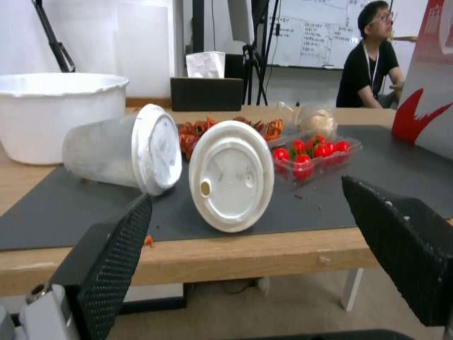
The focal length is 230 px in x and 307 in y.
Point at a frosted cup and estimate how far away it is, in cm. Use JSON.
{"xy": [131, 150], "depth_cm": 26.1}
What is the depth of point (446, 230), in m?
0.070
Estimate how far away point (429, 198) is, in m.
0.334
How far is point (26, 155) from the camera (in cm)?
36.6
